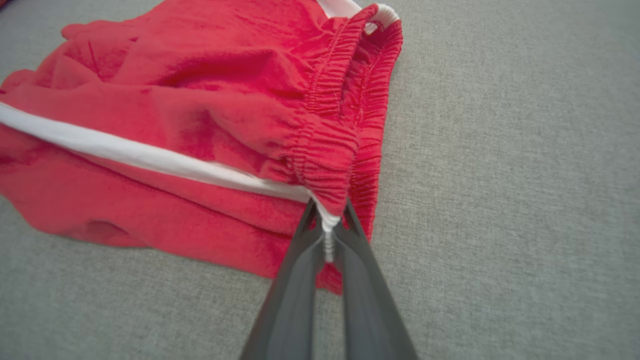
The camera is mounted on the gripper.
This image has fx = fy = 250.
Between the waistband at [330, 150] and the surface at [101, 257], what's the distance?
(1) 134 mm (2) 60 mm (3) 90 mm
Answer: 1
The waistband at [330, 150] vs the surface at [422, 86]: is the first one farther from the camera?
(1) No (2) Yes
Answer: 1
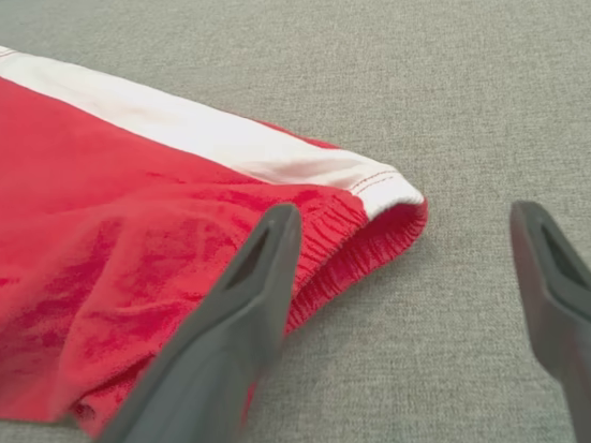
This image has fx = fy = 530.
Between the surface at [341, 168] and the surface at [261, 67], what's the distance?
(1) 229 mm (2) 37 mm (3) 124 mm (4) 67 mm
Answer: 3
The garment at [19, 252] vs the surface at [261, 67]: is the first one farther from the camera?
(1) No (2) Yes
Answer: 1
